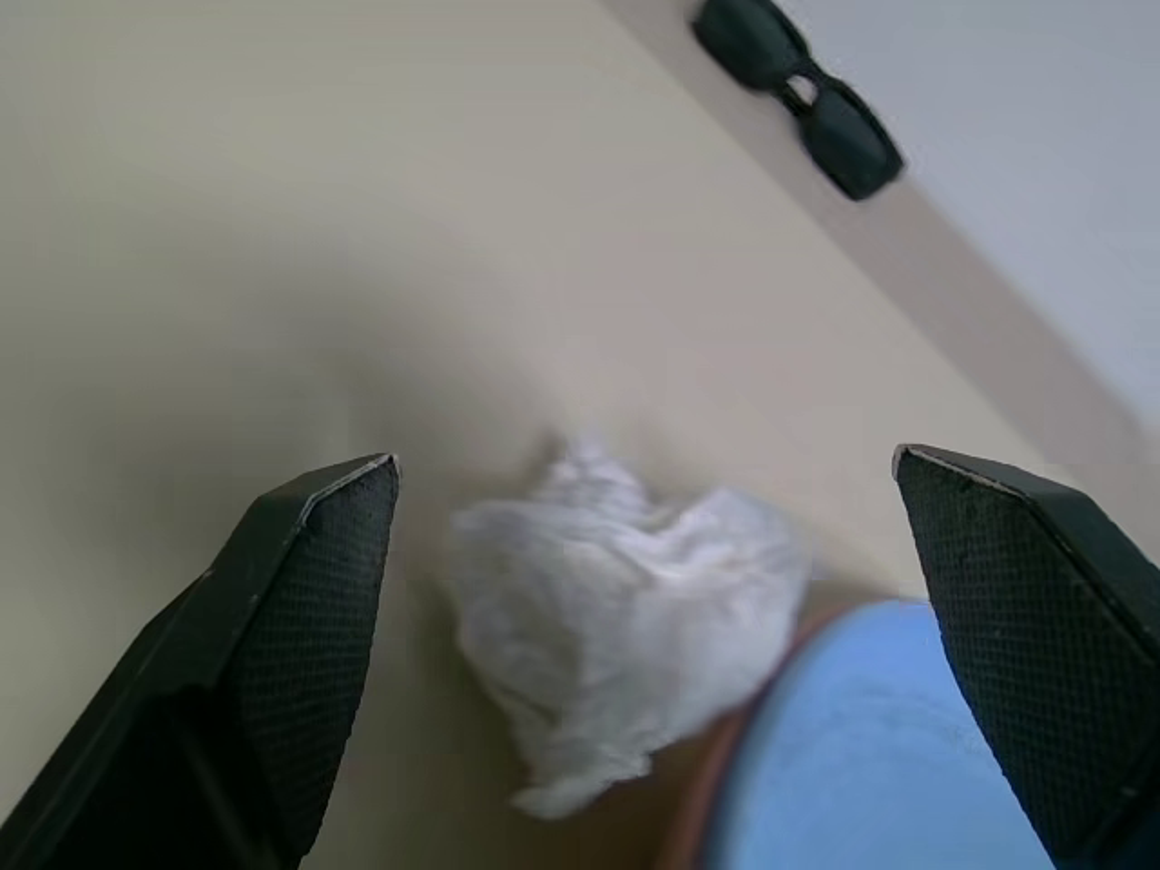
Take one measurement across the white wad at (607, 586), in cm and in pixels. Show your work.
Real size ≈ 5.4 cm
Opposite edges: (544, 479), (693, 733)
Size in the image = √((693 - 544)² + (733 - 479)²) = 294 px
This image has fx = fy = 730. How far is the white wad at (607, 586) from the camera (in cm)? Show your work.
Distance from the camera = focal length · real size / size in the image = 730 · 5.4 / 294 = 13.4 cm
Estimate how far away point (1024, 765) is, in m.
0.073
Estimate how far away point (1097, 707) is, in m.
0.063
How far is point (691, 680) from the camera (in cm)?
12.1
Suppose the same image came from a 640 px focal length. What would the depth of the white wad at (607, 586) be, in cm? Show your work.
Distance from the camera = focal length · real size / size in the image = 640 · 5.4 / 294 = 11.8 cm
